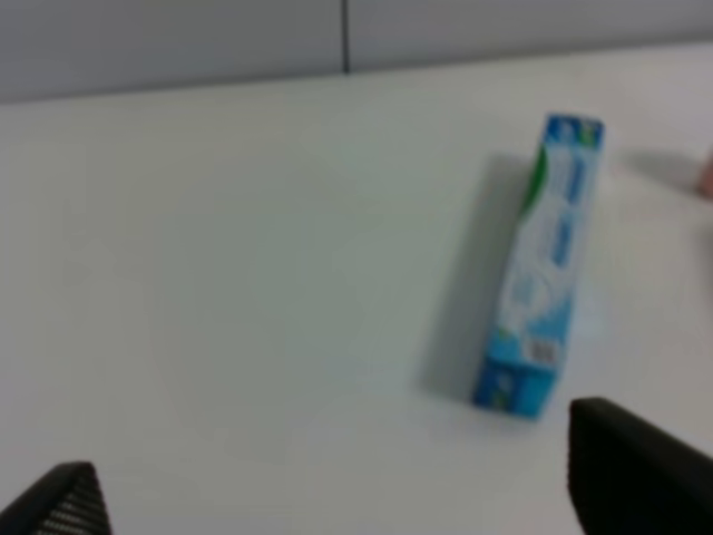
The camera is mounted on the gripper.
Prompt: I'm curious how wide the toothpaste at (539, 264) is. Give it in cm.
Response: The breadth of the toothpaste at (539, 264) is about 4.1 centimetres.

